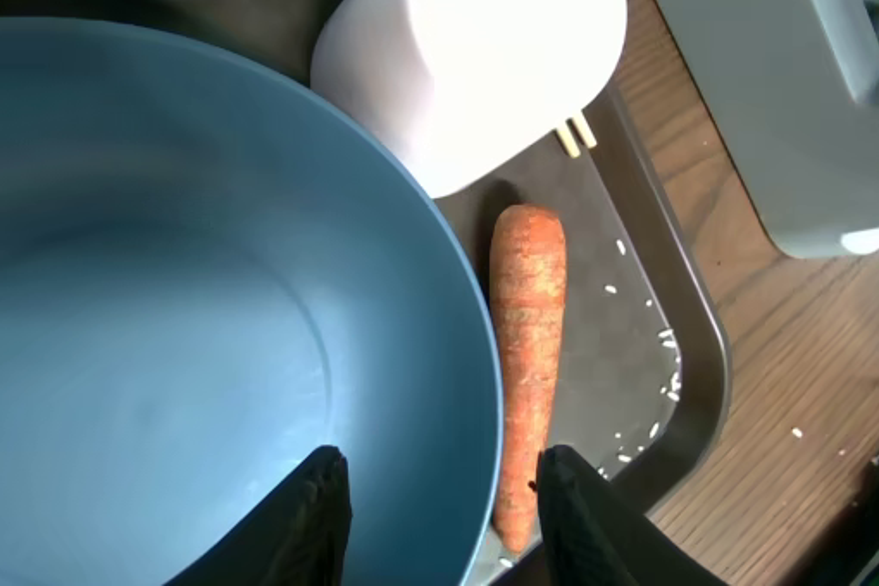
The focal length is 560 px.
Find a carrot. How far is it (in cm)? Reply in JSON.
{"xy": [526, 354], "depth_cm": 19.3}
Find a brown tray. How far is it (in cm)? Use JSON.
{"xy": [707, 338], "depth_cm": 23.6}
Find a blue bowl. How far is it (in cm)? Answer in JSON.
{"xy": [142, 311], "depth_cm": 17.1}
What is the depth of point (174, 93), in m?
0.140
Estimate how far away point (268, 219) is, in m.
0.175
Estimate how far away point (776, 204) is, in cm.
24.9
